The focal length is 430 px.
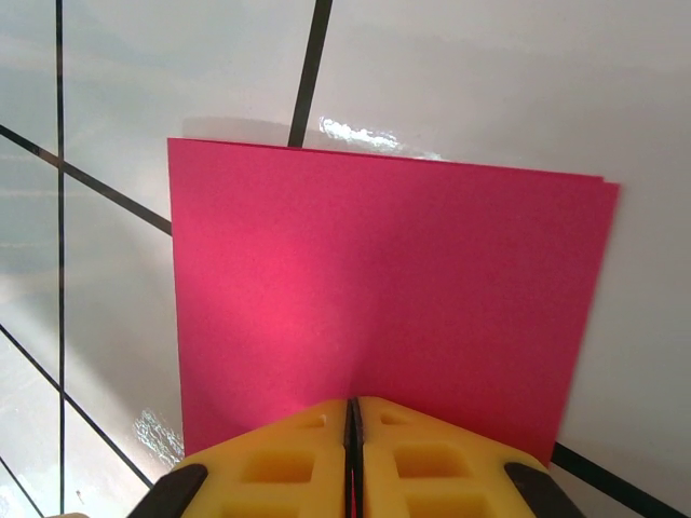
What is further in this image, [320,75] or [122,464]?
[122,464]

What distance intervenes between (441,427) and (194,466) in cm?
4.1

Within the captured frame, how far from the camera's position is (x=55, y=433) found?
196 millimetres

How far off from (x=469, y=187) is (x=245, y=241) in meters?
0.053

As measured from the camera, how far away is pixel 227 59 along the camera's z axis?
0.096m

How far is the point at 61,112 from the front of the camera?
14.0 cm

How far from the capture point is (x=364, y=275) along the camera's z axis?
8.4 centimetres

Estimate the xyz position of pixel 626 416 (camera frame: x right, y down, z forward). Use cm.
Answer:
(4.3, 2.4, 6.5)

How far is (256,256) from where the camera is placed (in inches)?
3.91

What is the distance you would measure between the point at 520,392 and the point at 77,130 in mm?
148

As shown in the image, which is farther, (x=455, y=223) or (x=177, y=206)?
(x=177, y=206)

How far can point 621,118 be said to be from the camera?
0.192ft

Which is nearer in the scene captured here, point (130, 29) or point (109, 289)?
point (130, 29)

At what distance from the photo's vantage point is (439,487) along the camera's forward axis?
0.188 ft

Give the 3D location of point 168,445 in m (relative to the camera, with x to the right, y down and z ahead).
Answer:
(-0.059, 0.061, 0.142)

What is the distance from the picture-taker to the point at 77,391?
0.574 ft
